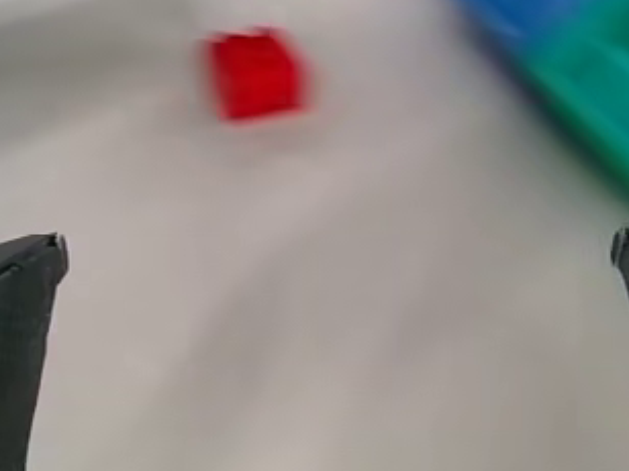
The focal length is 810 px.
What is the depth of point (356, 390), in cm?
19.9
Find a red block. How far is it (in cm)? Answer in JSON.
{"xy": [258, 74], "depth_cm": 28.8}
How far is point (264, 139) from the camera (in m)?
0.284
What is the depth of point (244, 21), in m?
0.351
